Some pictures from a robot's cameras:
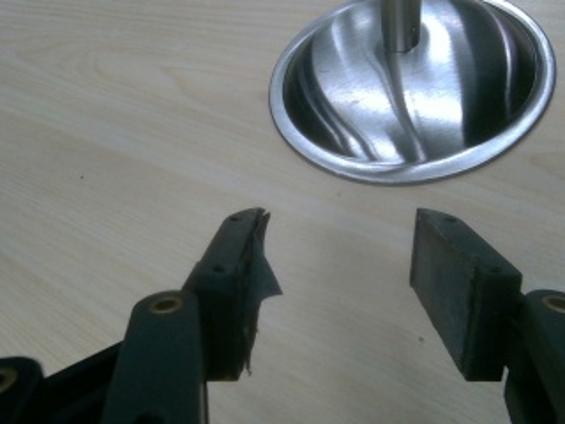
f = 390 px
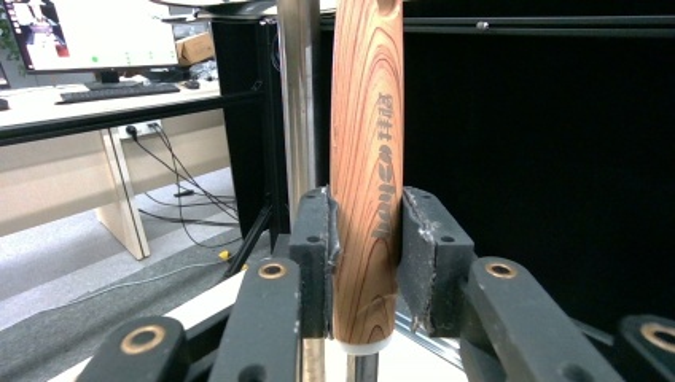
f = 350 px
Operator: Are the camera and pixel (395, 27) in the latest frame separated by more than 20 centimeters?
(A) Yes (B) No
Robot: (B) No
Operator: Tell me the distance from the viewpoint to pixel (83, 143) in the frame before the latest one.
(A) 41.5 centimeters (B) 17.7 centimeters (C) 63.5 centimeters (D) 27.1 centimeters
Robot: (D) 27.1 centimeters
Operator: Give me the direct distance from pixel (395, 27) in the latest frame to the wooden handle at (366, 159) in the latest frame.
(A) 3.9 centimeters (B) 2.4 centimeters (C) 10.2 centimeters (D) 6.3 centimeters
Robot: (A) 3.9 centimeters
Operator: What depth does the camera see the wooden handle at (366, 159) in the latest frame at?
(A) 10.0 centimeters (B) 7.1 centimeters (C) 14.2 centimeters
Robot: (A) 10.0 centimeters
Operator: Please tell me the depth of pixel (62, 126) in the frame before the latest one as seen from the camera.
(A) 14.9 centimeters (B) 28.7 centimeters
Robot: (B) 28.7 centimeters
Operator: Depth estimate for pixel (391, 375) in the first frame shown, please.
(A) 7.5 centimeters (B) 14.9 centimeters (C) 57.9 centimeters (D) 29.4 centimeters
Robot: (B) 14.9 centimeters
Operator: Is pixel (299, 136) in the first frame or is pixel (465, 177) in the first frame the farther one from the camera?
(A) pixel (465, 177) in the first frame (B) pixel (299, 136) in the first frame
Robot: (B) pixel (299, 136) in the first frame
